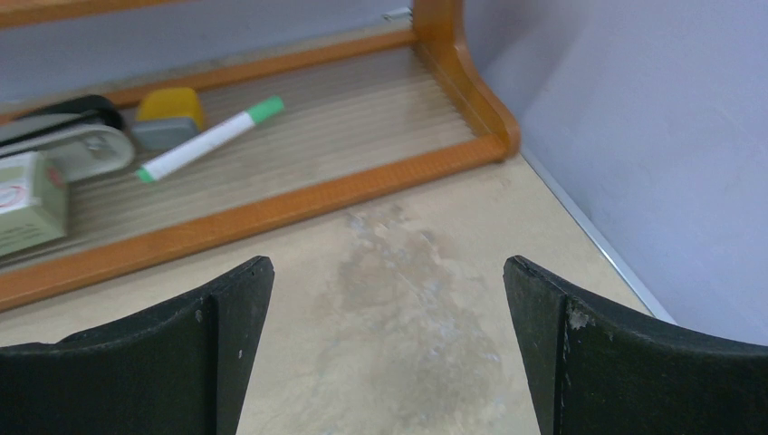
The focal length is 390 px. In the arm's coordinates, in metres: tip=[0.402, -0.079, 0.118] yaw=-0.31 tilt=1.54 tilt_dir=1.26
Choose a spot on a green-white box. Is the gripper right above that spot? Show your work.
Green-white box: at (33, 185)
Where the gripper would land: (391, 357)
Offset right in the picture ~ -0.220 m
Offset up in the picture ~ 0.083 m
Picture right, in the arm's axes = (cos(yaw), sin(yaw)) = (cos(-0.31), sin(-0.31)) = (0.952, -0.305)
Picture up, in the arm's axes = (-sin(yaw), cos(yaw)) = (0.305, 0.952)
Move = offset right * picture right + offset up * picture up = -0.220 * (0.952, -0.305) + 0.083 * (0.305, 0.952) = (-0.184, 0.146) m
New position = tip + move = (0.402, -0.079) + (-0.184, 0.146) = (0.218, 0.067) m
Length of the move = sqrt((-0.184)**2 + 0.146**2) = 0.235 m
Lined up (within 0.02 m)? 0.235 >= 0.02, so no
